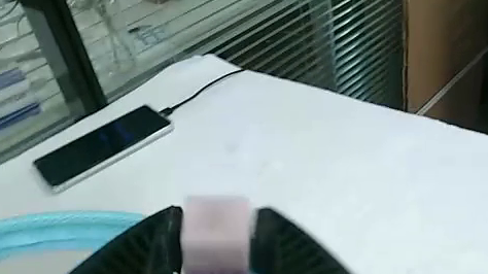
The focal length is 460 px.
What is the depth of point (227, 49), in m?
0.874
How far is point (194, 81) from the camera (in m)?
0.656
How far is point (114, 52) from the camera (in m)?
0.731
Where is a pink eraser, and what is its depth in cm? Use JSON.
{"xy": [216, 261], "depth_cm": 12.4}
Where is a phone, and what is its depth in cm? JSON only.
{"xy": [102, 148], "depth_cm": 55.7}
